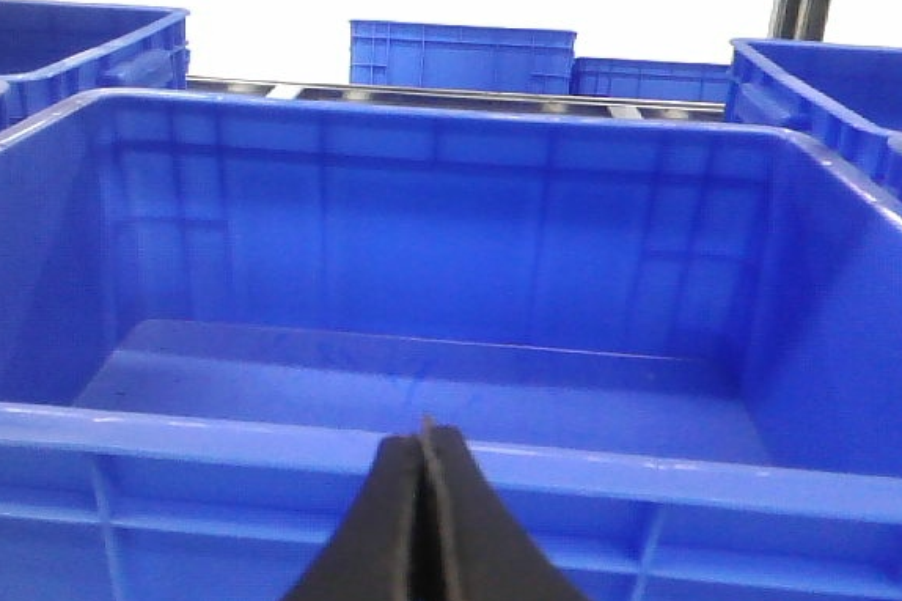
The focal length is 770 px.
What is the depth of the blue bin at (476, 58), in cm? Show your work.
True size ≈ 41.5 cm
Edges: (351, 51), (571, 63)
Apparent size = √((571 - 351)² + (63 - 51)²) = 220 px
Distance from the camera = focal length × true size / apparent size = 770 × 41.5 / 220 = 145.2 cm
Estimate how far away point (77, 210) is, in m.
0.449
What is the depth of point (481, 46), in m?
1.456
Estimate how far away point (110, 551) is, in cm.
20.6
